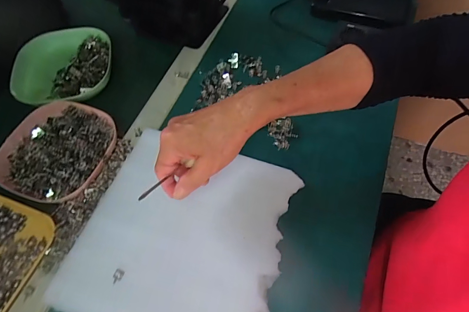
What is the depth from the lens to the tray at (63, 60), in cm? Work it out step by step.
Edge pixels: (12, 67), (111, 67)
Physical size across the view ≈ 15.4 cm
Size in pixels = 111 - 12 = 99 px
Focal length ≈ 330 px
Distance = focal length × physical size / size in pixels = 330 × 15.4 / 99 = 51.3 cm
